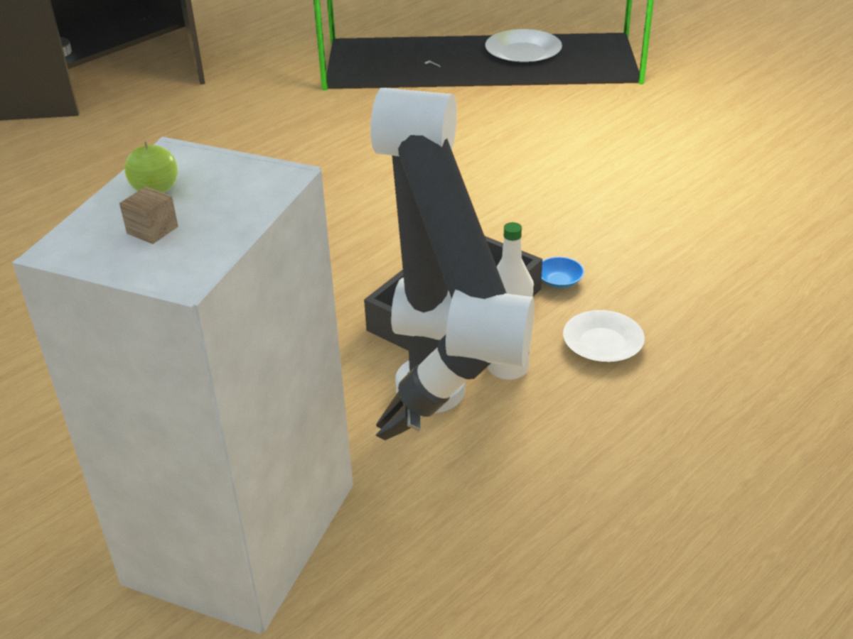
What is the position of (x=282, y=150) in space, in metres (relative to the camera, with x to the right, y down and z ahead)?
(-0.347, -0.407, 2.524)

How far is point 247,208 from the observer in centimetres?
125.0

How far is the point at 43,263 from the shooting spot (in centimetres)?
117.1

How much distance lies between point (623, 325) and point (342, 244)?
2.049 ft

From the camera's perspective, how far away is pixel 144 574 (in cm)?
149.4

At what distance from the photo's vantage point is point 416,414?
145.5 centimetres

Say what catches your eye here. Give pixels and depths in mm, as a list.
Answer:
- cube [148, 214]: 1174 mm
- bowl [561, 272]: 2107 mm

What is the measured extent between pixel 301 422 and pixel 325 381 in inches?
3.05

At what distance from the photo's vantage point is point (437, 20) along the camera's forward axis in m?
3.101

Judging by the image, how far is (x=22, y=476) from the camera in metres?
1.715

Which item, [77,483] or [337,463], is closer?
[337,463]

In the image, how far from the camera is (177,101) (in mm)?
2740

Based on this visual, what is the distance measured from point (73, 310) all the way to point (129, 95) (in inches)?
68.34

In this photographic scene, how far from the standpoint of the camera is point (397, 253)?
7.148ft

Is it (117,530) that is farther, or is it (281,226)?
(117,530)

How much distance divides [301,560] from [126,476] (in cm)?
31.6

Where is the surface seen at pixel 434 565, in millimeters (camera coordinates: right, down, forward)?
(12, 365, 1554)

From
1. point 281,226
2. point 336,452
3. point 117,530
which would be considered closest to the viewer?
point 281,226
